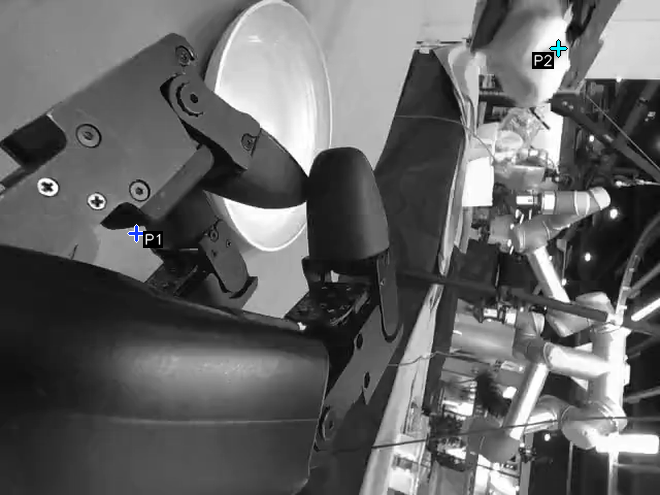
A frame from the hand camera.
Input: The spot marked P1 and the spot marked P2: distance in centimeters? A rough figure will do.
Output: ~27 cm
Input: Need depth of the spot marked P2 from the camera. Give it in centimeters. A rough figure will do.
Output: ~24 cm
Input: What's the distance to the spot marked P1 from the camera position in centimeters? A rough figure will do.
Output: ~24 cm
